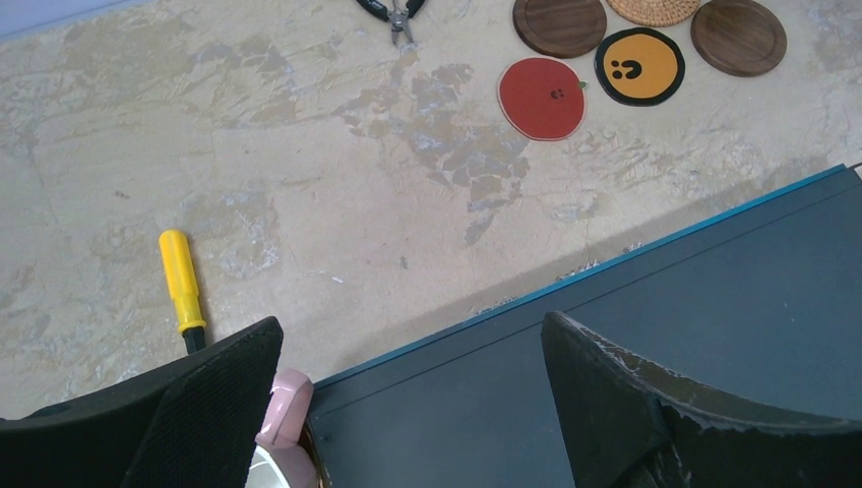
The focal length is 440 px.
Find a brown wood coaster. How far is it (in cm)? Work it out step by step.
Position in the image: (561, 25)
Opposite edges: (515, 28), (605, 28)
Apparent span = 605 - 515 = 90 px
Actual span: about 8.6 cm
Distance = focal length * actual span / apparent span = 440 * 8.6 / 90 = 42.0 cm
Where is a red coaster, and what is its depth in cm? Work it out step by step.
Position in the image: (540, 92)
Opposite edges: (499, 99), (583, 99)
Apparent span = 583 - 499 = 84 px
Actual span: about 7.7 cm
Distance = focal length * actual span / apparent span = 440 * 7.7 / 84 = 40.3 cm
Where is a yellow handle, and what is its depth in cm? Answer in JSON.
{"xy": [172, 239], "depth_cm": 33.1}
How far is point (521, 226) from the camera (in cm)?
35.9
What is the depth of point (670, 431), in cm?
6.9
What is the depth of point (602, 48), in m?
0.41
